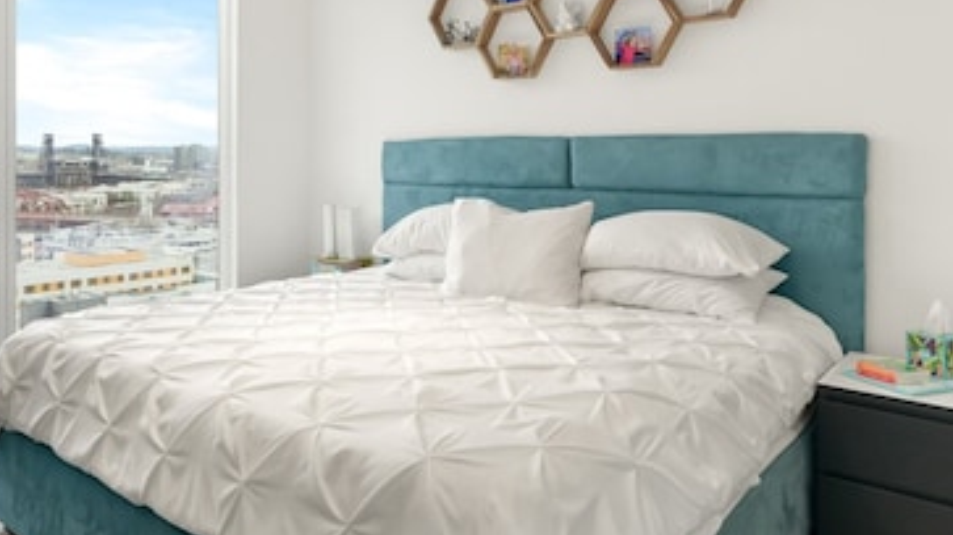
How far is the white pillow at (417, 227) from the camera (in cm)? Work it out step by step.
Edges: (373, 243), (448, 236)
Actual size ≈ 34.3 cm
Size in pixels = √((448 − 373)² + (243 − 236)²) = 75 px
Focal length ≈ 840 px
Distance = focal length × actual size ÷ size in pixels = 840 × 34.3 ÷ 75 = 384.2 cm
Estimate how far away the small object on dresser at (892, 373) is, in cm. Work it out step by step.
Edges: (854, 364), (930, 380)
Actual size ≈ 23.5 cm
Size in pixels = √((930 − 854)² + (380 − 364)²) = 78 px
Distance = focal length × actual size ÷ size in pixels = 840 × 23.5 ÷ 78 = 253.1 cm
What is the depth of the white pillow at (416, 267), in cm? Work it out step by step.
Edges: (380, 265), (445, 265)
Actual size ≈ 28.0 cm
Size in pixels = 445 − 380 = 65 px
Distance = focal length × actual size ÷ size in pixels = 840 × 28.0 ÷ 65 = 361.8 cm
